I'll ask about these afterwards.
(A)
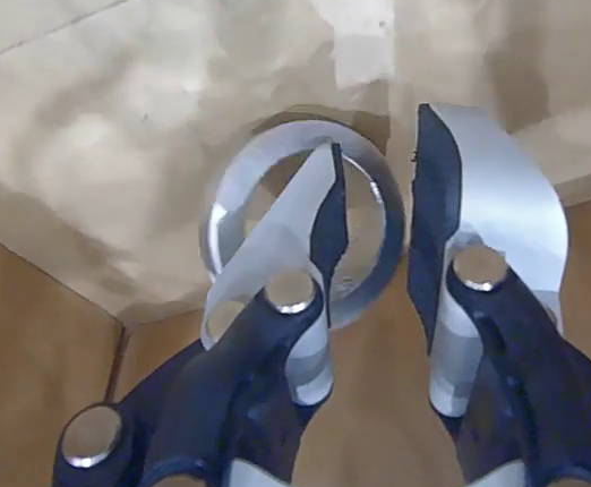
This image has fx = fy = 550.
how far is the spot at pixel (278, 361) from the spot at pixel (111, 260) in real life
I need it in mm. About 122 millimeters.
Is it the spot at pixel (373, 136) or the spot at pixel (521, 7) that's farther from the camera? The spot at pixel (373, 136).
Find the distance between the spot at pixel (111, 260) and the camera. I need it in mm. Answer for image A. About 195 millimeters.
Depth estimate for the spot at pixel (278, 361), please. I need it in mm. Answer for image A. About 87 millimeters.
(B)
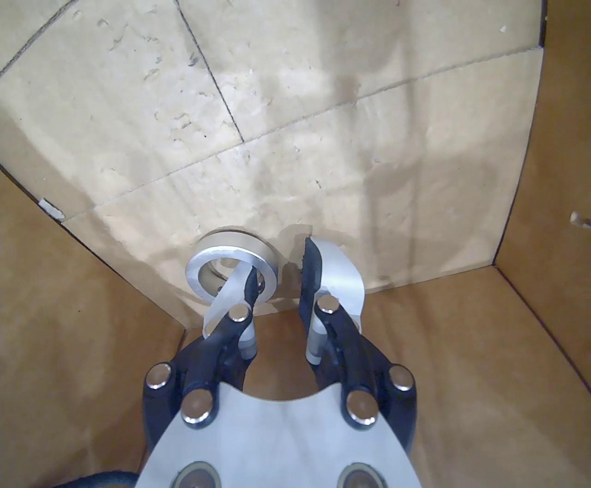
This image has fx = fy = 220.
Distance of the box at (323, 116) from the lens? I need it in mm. About 84 millimeters.
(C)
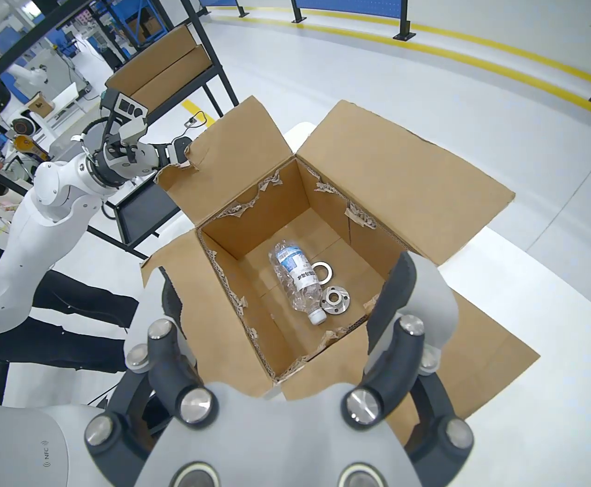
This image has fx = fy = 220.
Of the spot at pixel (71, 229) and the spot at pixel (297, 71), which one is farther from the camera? The spot at pixel (297, 71).
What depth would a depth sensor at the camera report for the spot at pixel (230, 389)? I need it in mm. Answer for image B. About 61 millimeters.
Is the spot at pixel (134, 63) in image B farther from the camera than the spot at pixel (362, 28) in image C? No.
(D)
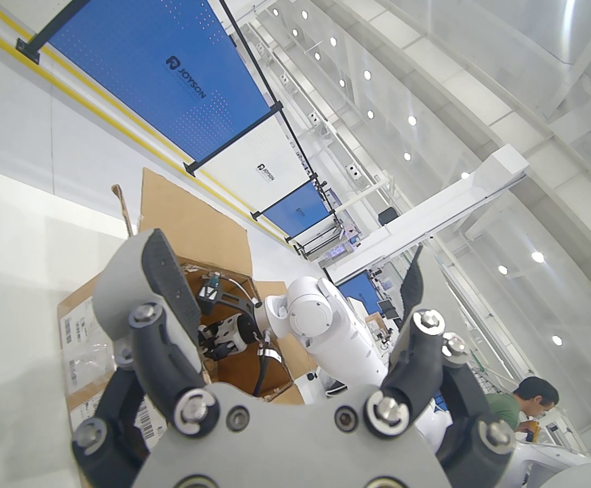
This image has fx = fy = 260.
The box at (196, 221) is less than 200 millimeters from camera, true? No.
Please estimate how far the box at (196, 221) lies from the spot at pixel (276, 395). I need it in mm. About 325 millimeters.
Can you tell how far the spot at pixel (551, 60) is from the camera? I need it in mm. About 3580 millimeters.
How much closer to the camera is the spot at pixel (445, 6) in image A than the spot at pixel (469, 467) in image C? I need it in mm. 174 millimeters.
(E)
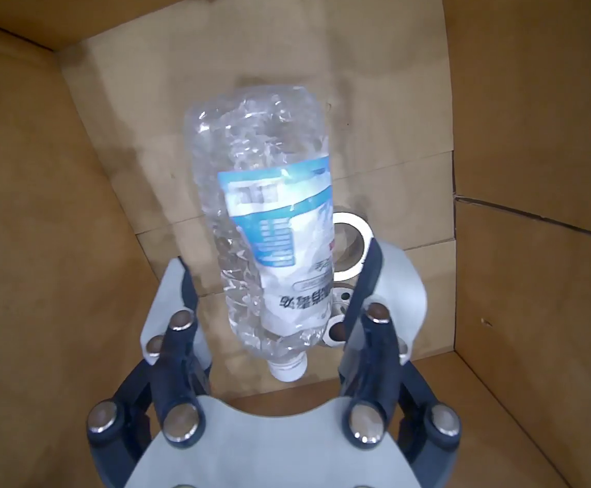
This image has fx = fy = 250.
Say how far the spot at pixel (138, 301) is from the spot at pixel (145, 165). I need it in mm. About 89 millimeters.
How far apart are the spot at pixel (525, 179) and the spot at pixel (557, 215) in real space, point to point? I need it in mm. About 22 millimeters.
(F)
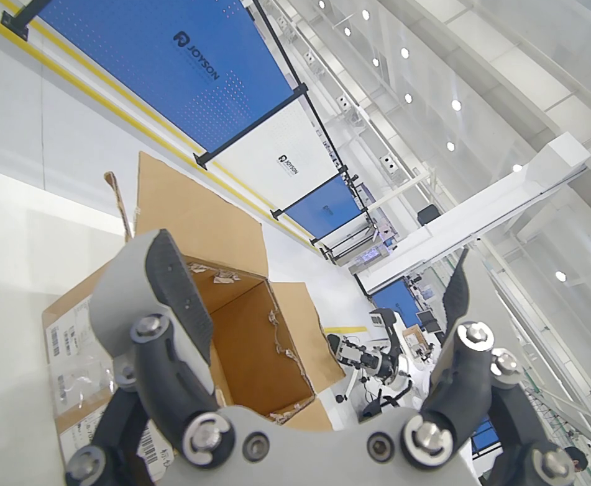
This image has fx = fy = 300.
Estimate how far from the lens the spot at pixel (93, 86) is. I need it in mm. About 1796 millimeters.
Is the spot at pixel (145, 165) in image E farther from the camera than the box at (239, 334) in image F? No.
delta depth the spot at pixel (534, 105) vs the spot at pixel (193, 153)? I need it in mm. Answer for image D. About 1675 millimeters.
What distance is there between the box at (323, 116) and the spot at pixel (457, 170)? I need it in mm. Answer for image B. About 65 millimeters.
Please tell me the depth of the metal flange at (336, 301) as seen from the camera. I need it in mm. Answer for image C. About 436 millimeters.
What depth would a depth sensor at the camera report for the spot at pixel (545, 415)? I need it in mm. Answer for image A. About 70 millimeters.
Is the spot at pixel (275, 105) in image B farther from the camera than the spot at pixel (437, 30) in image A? No.
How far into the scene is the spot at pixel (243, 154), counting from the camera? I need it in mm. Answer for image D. About 2719 millimeters.
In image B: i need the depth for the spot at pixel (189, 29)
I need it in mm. About 66 millimeters.
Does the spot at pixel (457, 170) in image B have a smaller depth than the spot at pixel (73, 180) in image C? Yes.
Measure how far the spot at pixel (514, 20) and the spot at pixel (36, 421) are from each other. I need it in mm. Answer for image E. About 247 millimeters.
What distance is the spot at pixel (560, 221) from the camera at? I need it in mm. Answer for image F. About 4893 millimeters.
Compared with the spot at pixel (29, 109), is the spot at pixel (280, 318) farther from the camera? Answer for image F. No.
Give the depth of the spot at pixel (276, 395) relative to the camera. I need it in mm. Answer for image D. About 430 millimeters.
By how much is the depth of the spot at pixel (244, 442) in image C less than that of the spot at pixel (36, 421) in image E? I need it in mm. 32 millimeters.
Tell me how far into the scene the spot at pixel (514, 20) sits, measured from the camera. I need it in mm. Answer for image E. About 92 millimeters.
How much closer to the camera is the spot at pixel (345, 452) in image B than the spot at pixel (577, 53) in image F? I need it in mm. 3719 millimeters.
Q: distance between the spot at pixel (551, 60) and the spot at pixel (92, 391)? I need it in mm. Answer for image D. About 6176 millimeters.
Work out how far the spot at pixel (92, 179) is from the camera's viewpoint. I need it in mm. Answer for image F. About 1489 millimeters.
